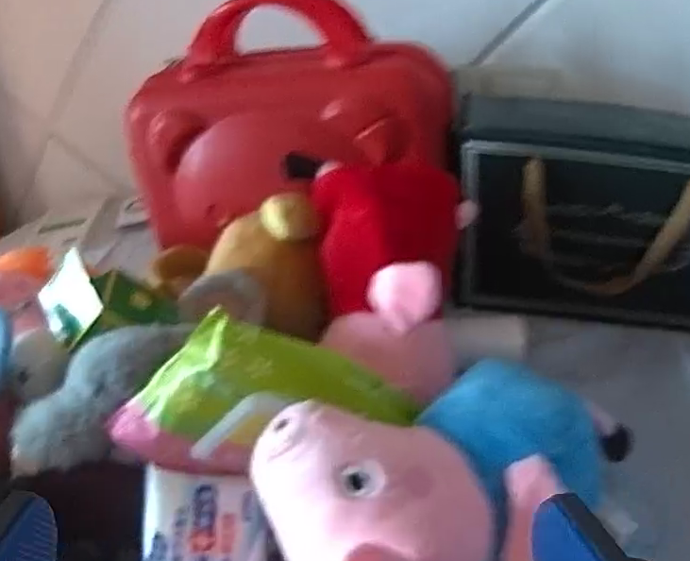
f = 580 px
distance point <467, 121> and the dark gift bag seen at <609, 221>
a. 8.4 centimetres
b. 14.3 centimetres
b
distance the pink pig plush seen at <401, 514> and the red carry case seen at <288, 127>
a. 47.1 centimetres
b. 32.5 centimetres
b
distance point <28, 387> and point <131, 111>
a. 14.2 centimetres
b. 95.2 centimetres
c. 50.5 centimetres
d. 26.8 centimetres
d
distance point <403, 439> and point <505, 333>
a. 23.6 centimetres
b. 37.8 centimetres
a
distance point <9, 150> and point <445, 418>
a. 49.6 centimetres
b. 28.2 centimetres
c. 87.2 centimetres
c
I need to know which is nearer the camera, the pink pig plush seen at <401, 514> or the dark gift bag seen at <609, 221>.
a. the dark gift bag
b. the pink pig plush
b
